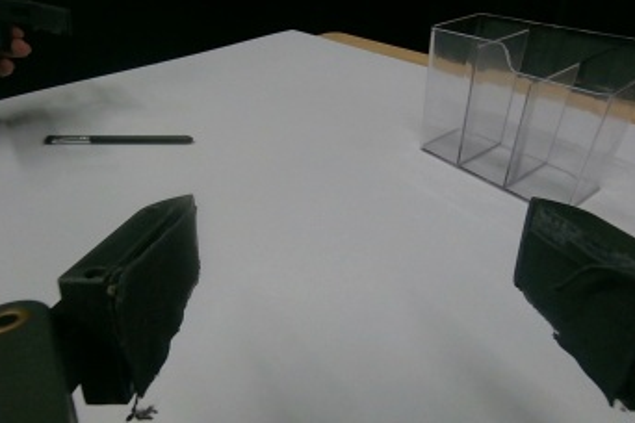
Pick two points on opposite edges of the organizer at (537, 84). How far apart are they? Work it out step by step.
Actual span ≈ 12.3 cm
Opposite edges: (521, 196), (550, 24)
Span in pixels = √((550 − 521)² + (196 − 24)²) = 174 px
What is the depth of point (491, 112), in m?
0.278
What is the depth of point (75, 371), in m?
0.070
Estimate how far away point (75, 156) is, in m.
0.372
